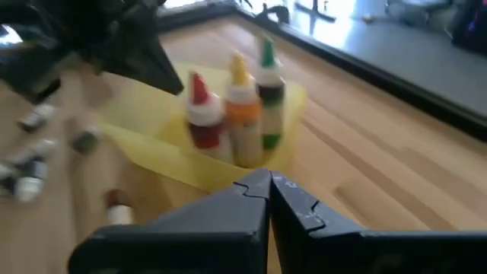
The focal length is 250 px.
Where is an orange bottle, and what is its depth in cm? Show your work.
Pixel: (242, 102)
Endpoints: (226, 110), (261, 109)
Size in the image = sqrt((261 - 226)^2 + (110 - 109)^2) = 35 px
Actual size ≈ 3.2 cm
Distance = focal length * actual size / size in the image = 250 * 3.2 / 35 = 22.9 cm
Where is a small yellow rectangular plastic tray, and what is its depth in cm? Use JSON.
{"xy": [142, 115], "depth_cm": 34.3}
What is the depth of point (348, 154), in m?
0.271
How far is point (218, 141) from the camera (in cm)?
22.2
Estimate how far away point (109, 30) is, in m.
0.208
